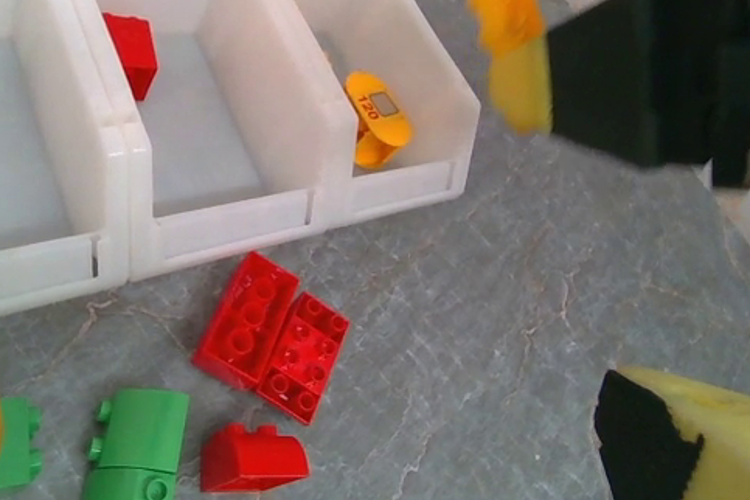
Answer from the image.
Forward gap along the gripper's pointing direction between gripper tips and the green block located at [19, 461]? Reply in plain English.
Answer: Moving straight along its axis, the tool tip reaches the level of the green block located at [19, 461] after 0.085 metres.
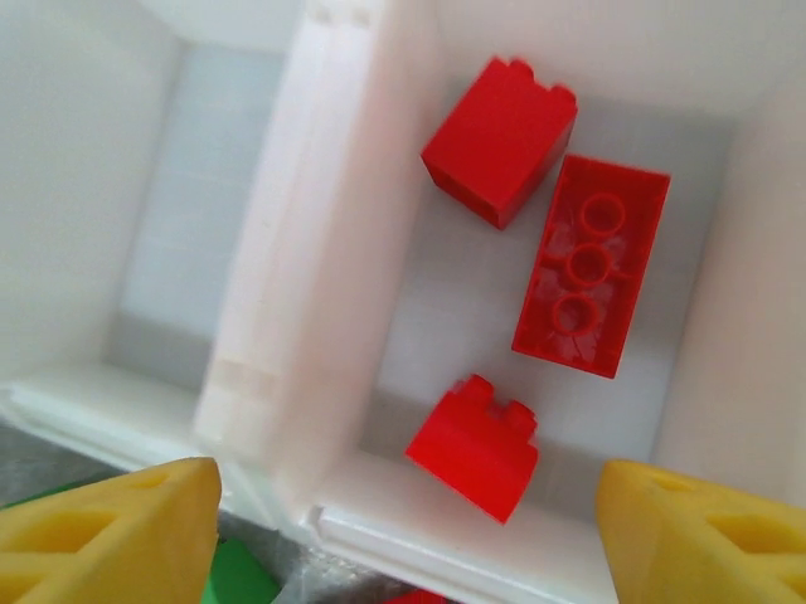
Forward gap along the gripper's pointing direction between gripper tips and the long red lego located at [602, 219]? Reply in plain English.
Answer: Moving straight along its axis, the tool tip reaches the level of the long red lego located at [602, 219] after 0.080 metres.
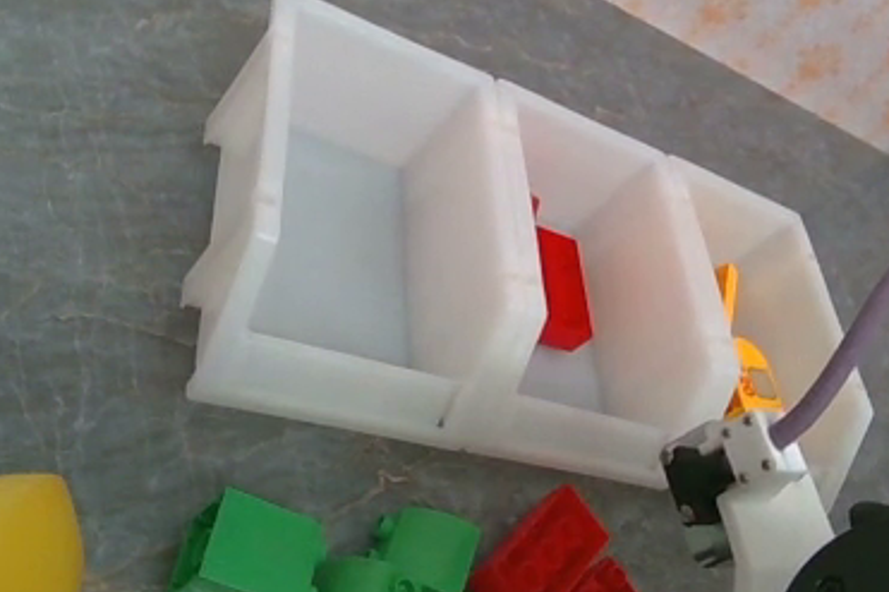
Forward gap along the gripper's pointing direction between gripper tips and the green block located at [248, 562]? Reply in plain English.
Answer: Moving straight along its axis, the tool tip reaches the level of the green block located at [248, 562] after 0.154 metres.
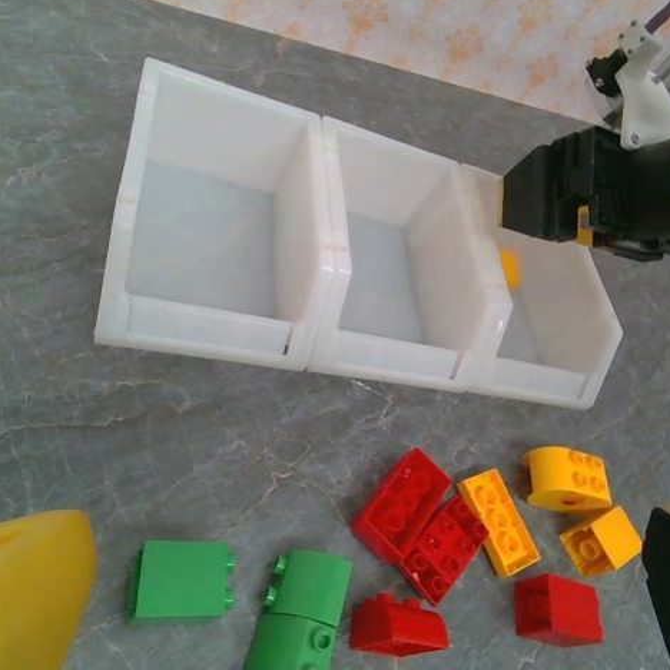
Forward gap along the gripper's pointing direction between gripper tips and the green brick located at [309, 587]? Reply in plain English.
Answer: Moving straight along its axis, the tool tip reaches the level of the green brick located at [309, 587] after 0.125 metres.
